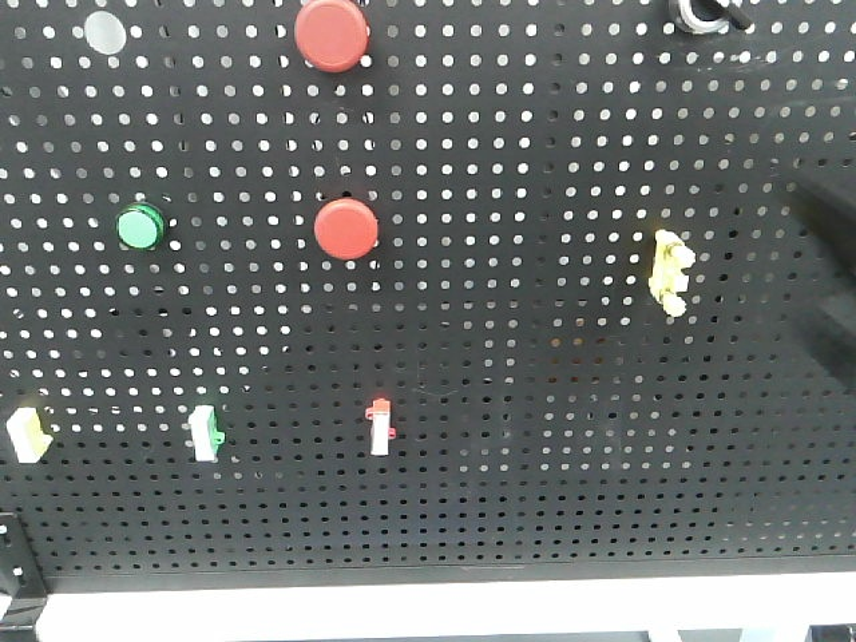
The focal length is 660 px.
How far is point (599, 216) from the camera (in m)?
0.43
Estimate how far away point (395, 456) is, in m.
0.51
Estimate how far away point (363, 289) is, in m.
0.44
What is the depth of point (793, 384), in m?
0.49
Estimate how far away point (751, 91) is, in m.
0.40
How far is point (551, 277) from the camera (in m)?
0.45
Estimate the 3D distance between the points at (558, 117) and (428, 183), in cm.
8.8
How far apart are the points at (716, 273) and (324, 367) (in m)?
0.28
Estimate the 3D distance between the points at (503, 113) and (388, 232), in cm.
10.2
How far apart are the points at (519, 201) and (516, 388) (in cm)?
14.1
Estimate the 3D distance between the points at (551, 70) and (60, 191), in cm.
30.8
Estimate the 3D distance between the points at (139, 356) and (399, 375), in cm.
18.2
